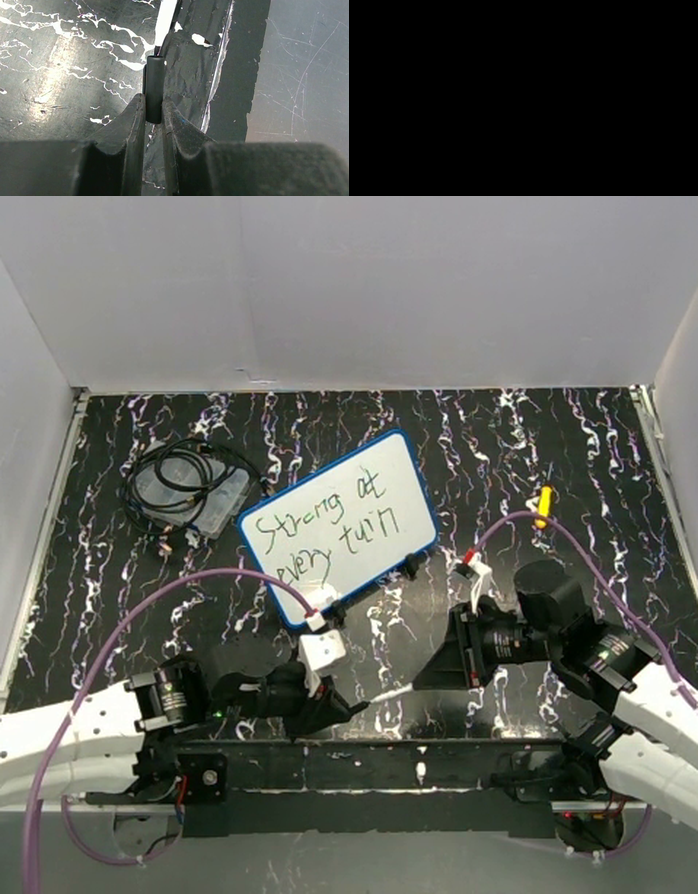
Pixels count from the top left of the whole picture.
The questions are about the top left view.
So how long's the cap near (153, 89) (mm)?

41 mm.

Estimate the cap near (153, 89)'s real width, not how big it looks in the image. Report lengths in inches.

0.5 in.

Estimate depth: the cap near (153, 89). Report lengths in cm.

14.3 cm.

